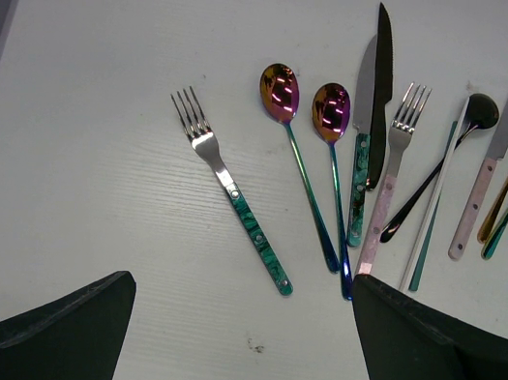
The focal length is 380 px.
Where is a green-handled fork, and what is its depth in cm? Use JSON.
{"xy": [196, 128], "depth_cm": 35.9}
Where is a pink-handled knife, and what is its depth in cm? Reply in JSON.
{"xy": [502, 137], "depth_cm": 39.5}
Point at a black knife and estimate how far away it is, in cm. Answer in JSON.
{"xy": [383, 65], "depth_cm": 39.1}
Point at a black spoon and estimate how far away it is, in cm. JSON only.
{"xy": [483, 111], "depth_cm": 38.7}
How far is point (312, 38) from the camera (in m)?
0.391
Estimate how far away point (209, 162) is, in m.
0.355
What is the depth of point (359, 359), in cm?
34.1
